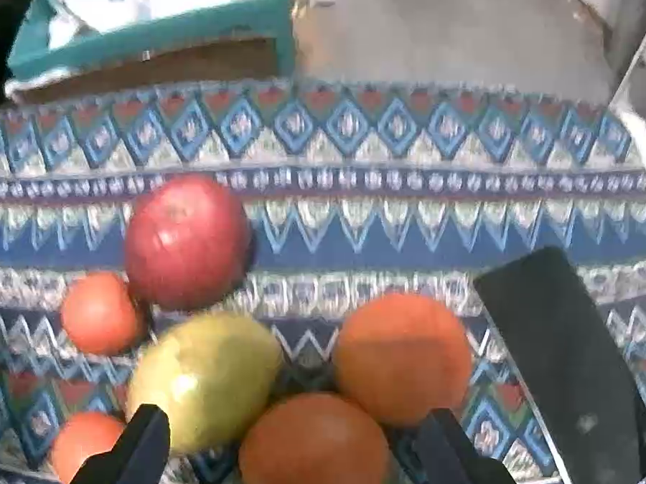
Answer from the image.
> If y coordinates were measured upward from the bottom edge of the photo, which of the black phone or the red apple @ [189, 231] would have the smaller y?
the black phone
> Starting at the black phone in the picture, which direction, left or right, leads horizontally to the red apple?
left
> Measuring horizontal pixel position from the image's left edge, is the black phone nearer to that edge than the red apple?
no
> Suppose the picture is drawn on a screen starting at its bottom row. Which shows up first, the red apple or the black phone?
the black phone
